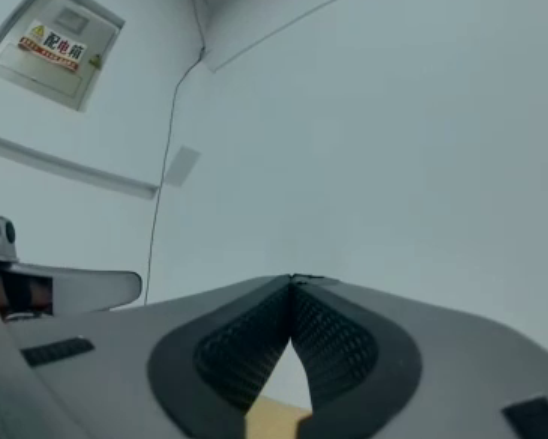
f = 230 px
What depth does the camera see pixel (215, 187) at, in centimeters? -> ~85.6 centimeters.
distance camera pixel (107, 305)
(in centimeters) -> ~14.7 centimeters.
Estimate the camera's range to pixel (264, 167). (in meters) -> ~0.720 meters.
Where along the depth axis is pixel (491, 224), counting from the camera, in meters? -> ~0.357 meters.
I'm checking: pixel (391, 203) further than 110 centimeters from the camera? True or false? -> False.
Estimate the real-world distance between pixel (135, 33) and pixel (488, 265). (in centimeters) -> ~151.8 centimeters.
